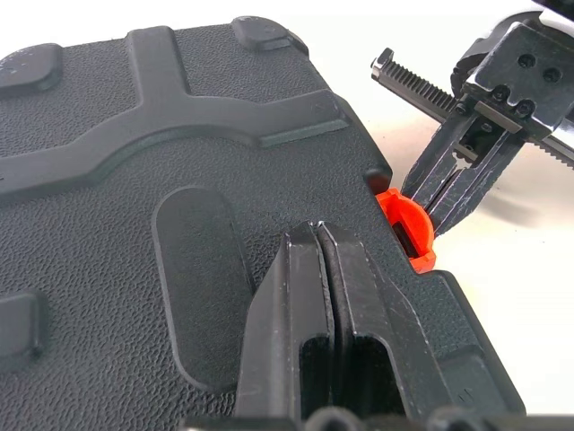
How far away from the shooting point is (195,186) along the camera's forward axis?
0.11 metres

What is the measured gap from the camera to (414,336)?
0.198 feet

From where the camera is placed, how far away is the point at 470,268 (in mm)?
161

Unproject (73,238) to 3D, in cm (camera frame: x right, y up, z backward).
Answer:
(-6.2, -0.6, -10.1)

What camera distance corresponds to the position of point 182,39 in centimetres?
15.5

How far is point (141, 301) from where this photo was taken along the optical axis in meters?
0.09

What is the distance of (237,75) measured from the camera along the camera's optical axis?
0.15 m

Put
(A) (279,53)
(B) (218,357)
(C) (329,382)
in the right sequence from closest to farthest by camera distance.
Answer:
(C) (329,382), (B) (218,357), (A) (279,53)

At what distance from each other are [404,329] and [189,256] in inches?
2.39

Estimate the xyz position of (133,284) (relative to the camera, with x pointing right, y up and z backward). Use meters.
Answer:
(-0.041, -0.018, -0.095)

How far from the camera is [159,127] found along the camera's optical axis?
0.12m

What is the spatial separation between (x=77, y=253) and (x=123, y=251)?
0.01m

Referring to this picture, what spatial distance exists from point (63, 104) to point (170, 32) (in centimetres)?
5.7

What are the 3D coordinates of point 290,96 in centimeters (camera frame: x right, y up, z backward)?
(0.2, 4.8, -14.0)

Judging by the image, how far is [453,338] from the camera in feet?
0.31

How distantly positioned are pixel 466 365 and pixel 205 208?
0.09 m

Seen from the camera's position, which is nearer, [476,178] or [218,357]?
[218,357]

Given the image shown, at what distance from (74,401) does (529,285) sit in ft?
0.59

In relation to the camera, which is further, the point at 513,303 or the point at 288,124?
the point at 513,303

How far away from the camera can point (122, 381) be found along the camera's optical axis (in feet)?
0.28

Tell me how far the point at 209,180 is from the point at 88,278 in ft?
0.15

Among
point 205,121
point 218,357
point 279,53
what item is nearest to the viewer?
point 218,357

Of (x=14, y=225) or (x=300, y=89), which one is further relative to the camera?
(x=300, y=89)
